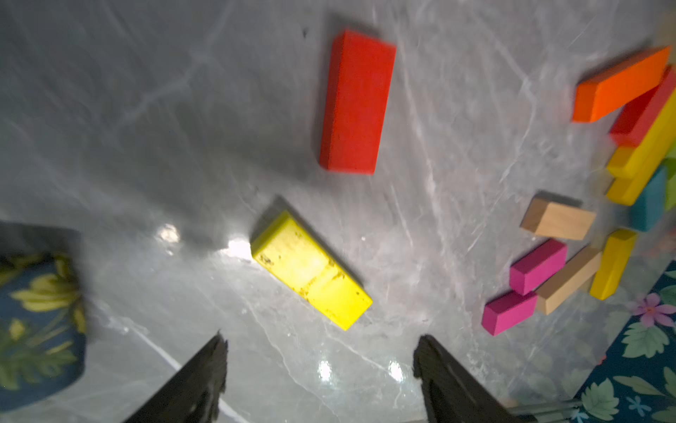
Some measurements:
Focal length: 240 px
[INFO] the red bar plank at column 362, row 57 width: 31mm
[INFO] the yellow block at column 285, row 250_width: 28mm
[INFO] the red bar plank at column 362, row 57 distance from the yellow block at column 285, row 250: 97mm
